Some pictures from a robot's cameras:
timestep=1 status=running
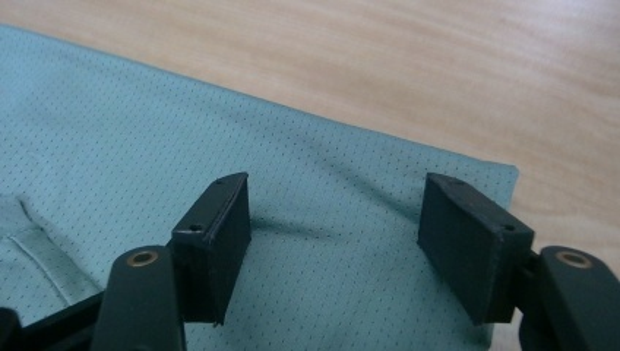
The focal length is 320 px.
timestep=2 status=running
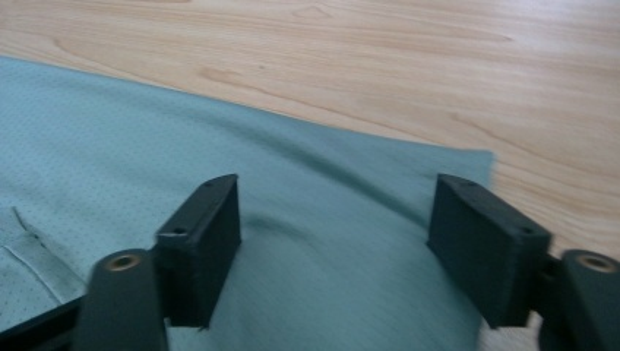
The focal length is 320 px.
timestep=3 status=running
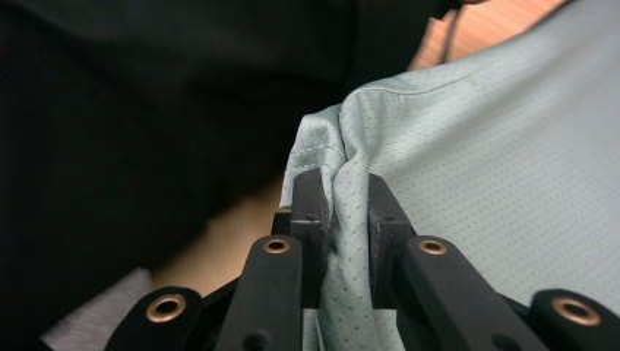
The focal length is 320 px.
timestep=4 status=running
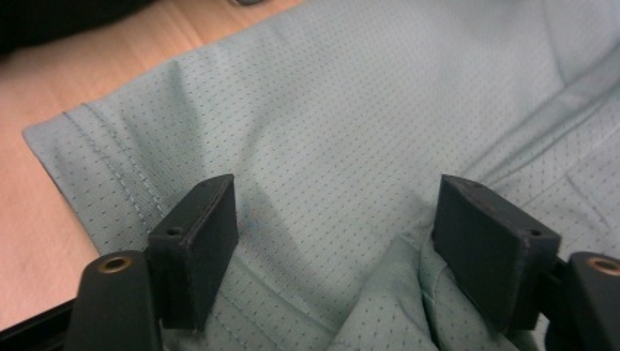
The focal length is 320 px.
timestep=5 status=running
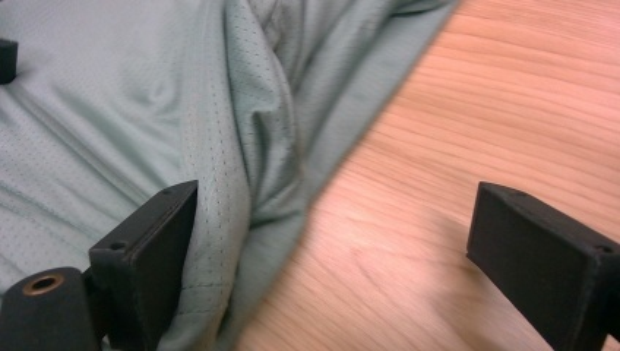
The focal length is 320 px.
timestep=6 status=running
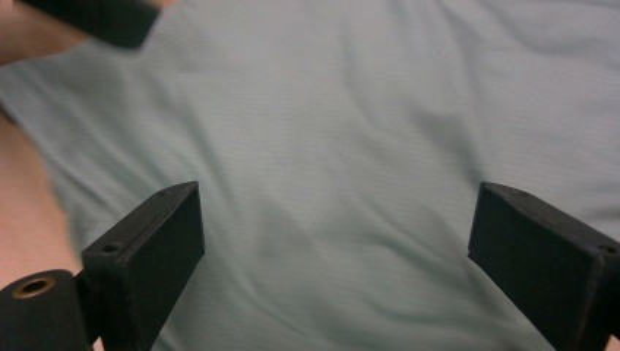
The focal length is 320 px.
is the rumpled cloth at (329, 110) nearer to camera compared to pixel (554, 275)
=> no
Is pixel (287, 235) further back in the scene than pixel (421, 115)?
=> no
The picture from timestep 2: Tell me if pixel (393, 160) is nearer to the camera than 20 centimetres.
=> yes
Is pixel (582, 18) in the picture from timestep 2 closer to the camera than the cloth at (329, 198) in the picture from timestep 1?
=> no
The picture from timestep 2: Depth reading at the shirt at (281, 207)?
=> 11.4 centimetres
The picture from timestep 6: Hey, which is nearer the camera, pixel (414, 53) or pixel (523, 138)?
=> pixel (523, 138)
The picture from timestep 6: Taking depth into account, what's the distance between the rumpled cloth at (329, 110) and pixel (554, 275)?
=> 12.3 centimetres
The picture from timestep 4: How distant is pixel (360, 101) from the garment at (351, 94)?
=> 0.6 centimetres
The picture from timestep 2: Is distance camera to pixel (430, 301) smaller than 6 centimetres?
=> no
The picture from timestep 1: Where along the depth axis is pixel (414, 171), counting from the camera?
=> 9.8 centimetres
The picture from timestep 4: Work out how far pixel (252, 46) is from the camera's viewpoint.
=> 15.0 centimetres
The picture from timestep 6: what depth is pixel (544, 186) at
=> 14.5 centimetres
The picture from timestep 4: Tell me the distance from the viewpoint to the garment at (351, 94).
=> 15.2 centimetres
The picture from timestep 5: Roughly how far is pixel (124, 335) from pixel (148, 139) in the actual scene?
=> 7.5 centimetres
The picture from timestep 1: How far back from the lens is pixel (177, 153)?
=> 10.9 centimetres
